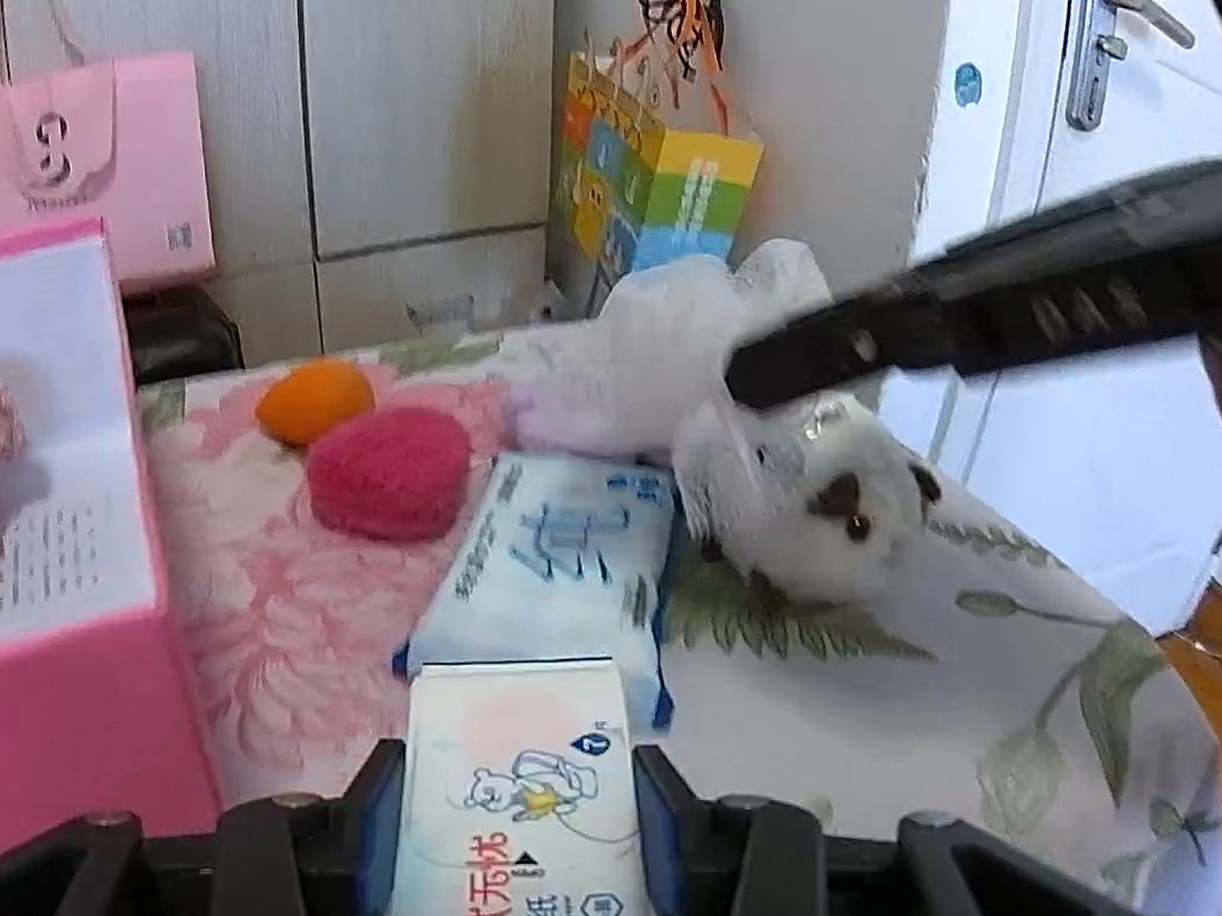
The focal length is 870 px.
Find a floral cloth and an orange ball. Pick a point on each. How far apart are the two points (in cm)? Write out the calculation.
Floral cloth: pixel (908, 704), depth ~ 26.0 cm
Orange ball: pixel (317, 400), depth ~ 35.6 cm
Gap in the image plane ~ 24.2 cm
Depth gap = 35.6 - 26.0 = 9.6 cm
Total distance = sqrt(gap in the image plane**2 + depth gap**2) = sqrt(24.2**2 + 9.6**2) = 26.0 cm
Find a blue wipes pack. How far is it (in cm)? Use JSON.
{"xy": [561, 571], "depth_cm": 28.2}
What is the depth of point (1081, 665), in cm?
27.5
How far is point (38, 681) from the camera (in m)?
0.115
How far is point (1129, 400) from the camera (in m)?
0.806
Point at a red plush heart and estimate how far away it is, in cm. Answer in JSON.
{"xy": [389, 475], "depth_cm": 30.7}
